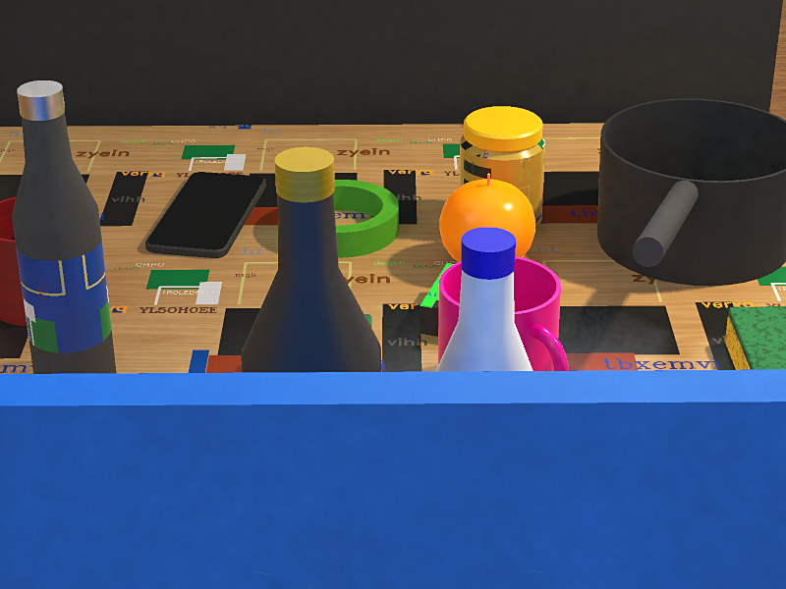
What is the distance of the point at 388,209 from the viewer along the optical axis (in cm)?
136.7

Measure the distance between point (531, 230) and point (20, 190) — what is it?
16.58 inches

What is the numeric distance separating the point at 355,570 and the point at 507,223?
732 millimetres

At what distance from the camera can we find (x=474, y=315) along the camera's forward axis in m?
0.884

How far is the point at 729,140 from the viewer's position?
1.399 metres

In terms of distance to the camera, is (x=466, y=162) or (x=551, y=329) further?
(x=466, y=162)

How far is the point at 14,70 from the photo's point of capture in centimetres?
158.1

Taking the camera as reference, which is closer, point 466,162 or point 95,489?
point 95,489

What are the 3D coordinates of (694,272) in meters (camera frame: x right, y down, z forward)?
(0.245, -0.018, 1.291)

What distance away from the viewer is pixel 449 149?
1531 millimetres

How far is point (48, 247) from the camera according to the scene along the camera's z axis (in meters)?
1.094

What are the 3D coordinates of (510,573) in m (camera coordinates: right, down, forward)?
(0.042, 0.100, 0.569)

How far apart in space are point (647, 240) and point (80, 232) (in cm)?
39.4

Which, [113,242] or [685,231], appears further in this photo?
[113,242]

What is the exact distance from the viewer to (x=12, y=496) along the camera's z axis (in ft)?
1.810

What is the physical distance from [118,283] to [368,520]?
784 millimetres

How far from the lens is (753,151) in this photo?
1.389 m
